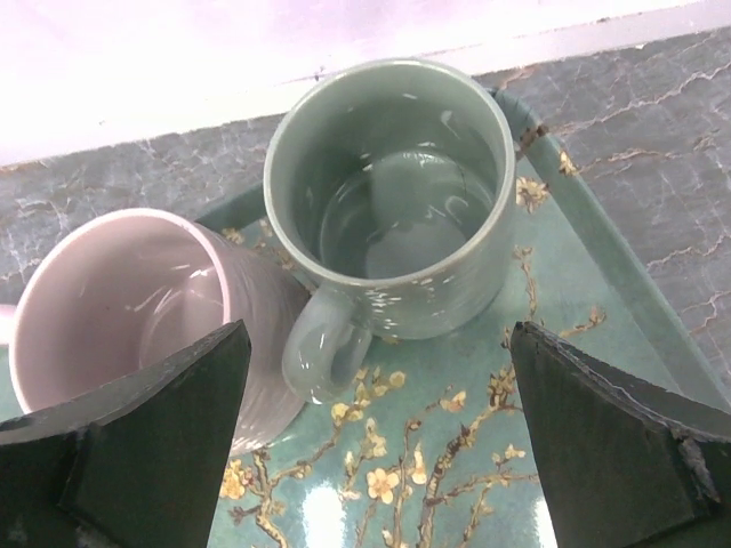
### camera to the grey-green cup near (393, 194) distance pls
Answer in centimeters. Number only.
26.3

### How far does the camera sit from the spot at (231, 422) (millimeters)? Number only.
132

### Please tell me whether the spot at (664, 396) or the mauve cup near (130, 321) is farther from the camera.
mauve cup near (130, 321)

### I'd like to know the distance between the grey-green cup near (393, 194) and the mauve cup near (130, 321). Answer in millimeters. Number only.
147

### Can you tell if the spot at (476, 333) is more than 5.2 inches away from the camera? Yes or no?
yes

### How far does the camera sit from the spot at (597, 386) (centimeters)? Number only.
9.1

